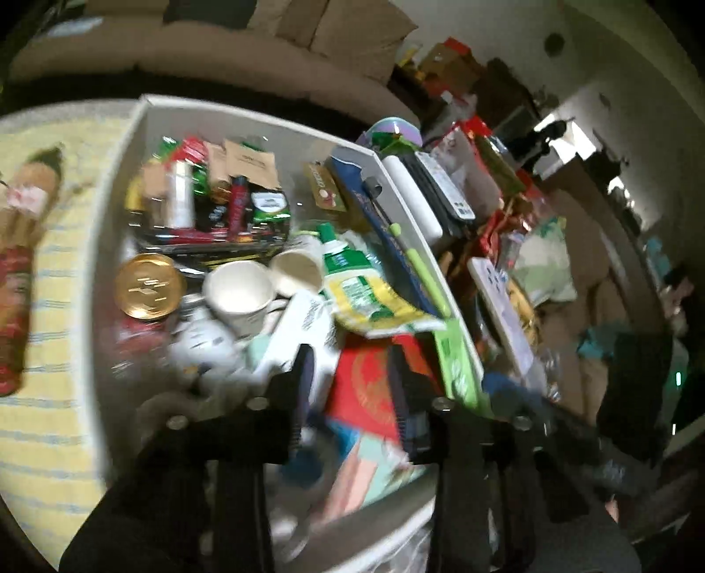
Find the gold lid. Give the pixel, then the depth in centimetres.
column 147, row 287, 14.6 cm

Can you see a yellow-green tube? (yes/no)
yes

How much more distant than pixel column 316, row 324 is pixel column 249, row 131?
4.5 cm

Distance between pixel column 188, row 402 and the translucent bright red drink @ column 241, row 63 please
translucent bright red drink not found

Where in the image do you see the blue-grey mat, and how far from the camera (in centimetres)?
no blue-grey mat in view

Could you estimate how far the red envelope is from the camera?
18.2 cm

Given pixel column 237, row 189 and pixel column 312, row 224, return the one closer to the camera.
pixel column 237, row 189

